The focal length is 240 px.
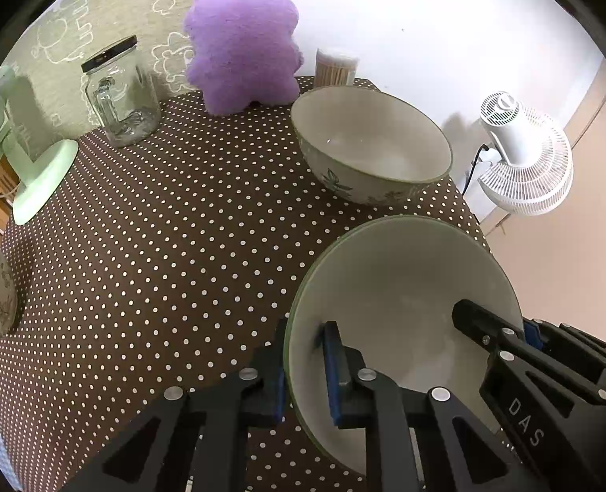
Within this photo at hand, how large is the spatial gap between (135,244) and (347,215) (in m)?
0.184

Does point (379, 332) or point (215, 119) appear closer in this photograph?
point (379, 332)

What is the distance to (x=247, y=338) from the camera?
0.488 ft

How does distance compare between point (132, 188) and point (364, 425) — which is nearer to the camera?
point (364, 425)

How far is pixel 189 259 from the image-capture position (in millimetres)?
172

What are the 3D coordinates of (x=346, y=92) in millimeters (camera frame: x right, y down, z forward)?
(38, -138, 185)

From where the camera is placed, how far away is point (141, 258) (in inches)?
6.67

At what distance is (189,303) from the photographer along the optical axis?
0.513 ft

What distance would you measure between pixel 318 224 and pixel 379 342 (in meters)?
0.102

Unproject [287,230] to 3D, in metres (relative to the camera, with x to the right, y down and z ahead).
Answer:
(-0.012, -0.012, 0.189)

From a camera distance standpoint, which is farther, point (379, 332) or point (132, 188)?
point (132, 188)

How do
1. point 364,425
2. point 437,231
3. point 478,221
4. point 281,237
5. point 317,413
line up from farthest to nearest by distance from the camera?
point 478,221, point 281,237, point 437,231, point 317,413, point 364,425

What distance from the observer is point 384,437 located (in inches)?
1.80

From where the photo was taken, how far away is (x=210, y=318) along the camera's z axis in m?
0.153

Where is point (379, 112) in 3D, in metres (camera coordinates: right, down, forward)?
(0.069, -0.123, 0.193)

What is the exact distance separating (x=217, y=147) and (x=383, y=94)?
0.569 ft

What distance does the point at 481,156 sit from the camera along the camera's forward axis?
38.6cm

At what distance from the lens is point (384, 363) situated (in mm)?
128

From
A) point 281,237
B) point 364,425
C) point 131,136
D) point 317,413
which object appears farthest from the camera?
point 131,136

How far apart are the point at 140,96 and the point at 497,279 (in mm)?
362

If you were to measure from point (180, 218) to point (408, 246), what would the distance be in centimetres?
17.5

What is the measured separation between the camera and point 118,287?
0.512 ft

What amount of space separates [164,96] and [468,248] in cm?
44.0
